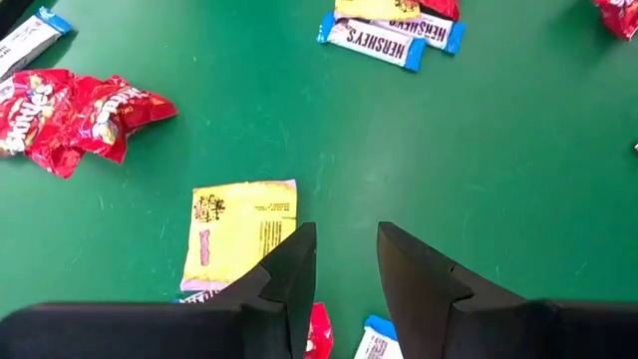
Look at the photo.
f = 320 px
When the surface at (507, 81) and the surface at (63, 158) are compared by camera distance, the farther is the surface at (507, 81).
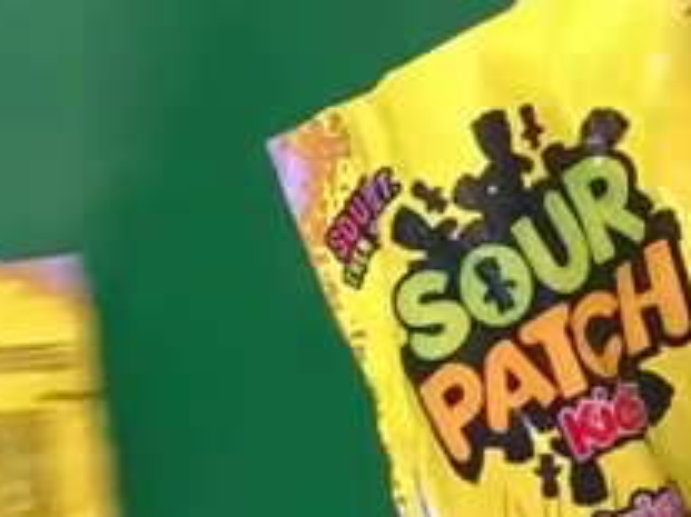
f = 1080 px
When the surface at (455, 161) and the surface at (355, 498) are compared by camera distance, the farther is the surface at (355, 498).
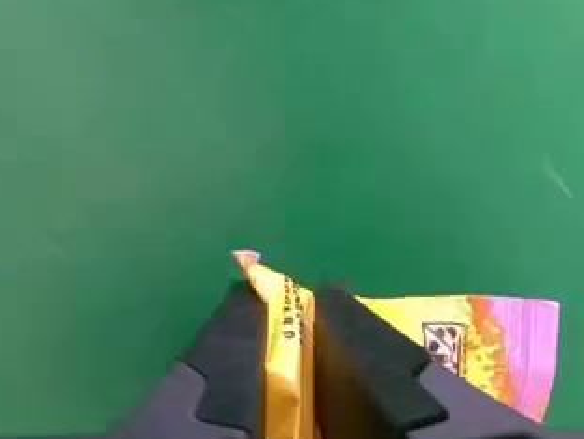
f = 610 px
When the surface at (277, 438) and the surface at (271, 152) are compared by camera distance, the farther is the surface at (271, 152).
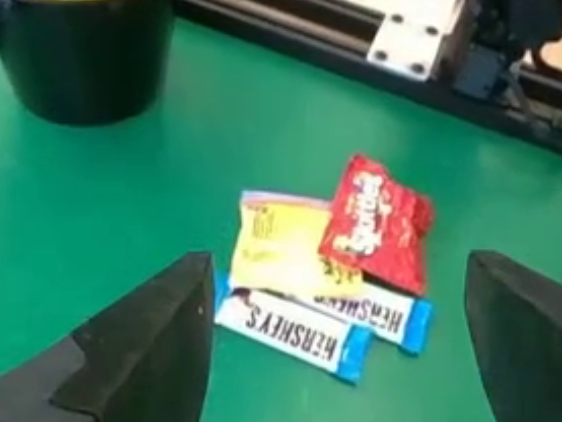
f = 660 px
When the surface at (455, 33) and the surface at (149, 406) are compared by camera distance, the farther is the surface at (455, 33).
